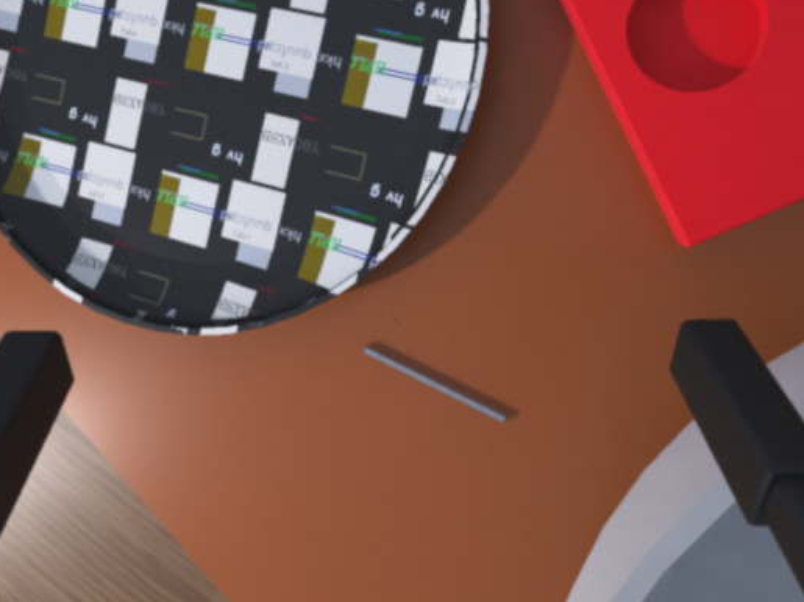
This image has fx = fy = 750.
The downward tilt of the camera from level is 75°.
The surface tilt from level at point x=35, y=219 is 25°.
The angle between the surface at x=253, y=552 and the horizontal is 0°.
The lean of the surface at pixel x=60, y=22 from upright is 90°.
